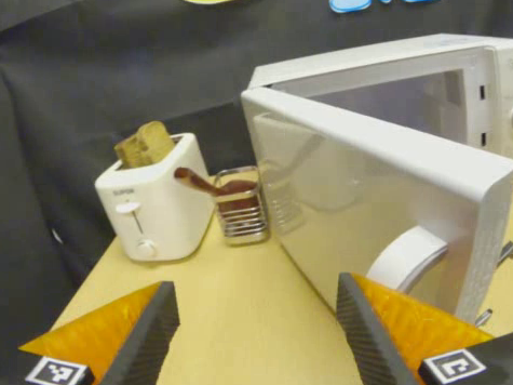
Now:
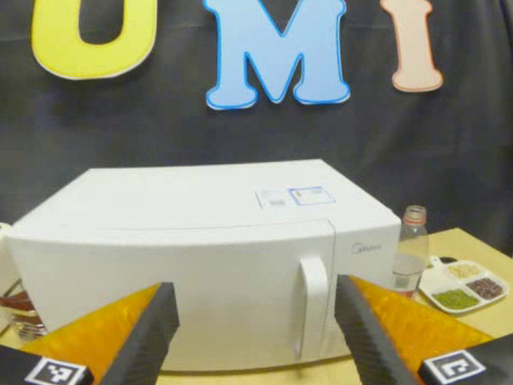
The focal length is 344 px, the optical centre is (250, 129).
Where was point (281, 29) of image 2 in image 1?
out of view
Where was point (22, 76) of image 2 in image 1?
[158, 12]
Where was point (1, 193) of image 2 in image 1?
[161, 117]
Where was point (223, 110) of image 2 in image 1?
[345, 13]
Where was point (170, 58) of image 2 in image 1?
out of view
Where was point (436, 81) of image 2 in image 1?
out of view
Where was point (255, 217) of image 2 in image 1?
[443, 48]
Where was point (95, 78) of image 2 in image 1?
out of view
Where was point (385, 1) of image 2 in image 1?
out of view
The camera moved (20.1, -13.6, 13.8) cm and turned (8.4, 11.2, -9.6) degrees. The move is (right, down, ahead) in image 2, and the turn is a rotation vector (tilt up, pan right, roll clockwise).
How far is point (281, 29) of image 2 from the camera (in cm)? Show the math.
Match in image 1: out of view, so can't triangulate
Estimated depth ≈ 83.4 cm
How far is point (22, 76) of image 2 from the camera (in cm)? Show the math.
Match in image 1: (158, 12)
Lens distortion: too large to triangulate
Estimated depth ≈ 65.8 cm
